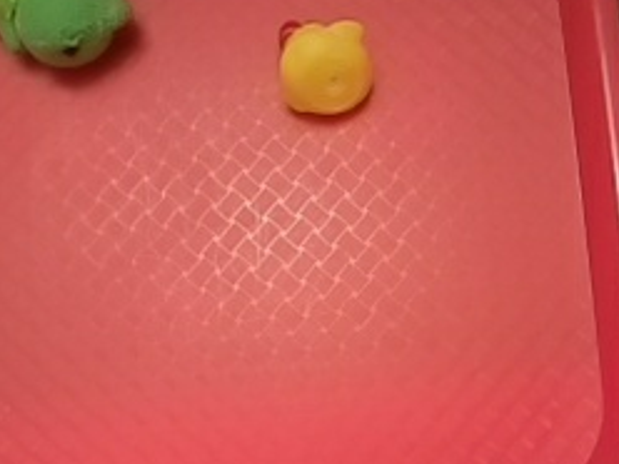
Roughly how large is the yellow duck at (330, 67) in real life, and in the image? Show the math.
True size ~ 3.1 cm
Endpoints: (280, 67), (373, 67)
Apparent size = 373 - 280 = 93 px
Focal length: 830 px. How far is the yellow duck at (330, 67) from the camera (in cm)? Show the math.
Depth = focal length * true size / apparent size = 830 * 3.1 / 93 = 27.7 cm
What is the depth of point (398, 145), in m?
0.289
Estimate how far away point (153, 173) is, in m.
0.290
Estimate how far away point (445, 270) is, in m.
0.285
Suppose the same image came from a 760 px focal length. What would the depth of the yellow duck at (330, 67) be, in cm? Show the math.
Depth = focal length * true size / apparent size = 760 * 3.1 / 93 = 25.3 cm
